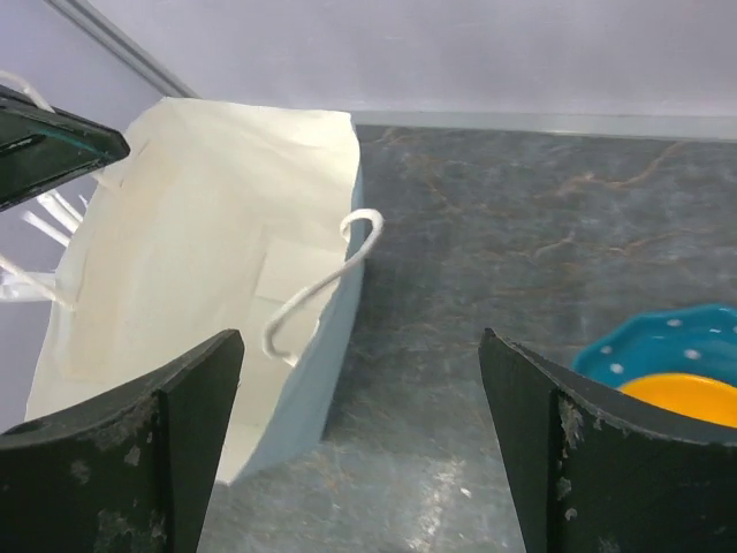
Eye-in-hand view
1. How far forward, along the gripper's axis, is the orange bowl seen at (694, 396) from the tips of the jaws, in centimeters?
4.2 centimetres.
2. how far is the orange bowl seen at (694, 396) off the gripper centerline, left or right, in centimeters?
20.9 centimetres right.
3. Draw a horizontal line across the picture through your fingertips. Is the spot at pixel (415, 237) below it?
No.
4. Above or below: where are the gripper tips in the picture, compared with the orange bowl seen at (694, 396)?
Above.
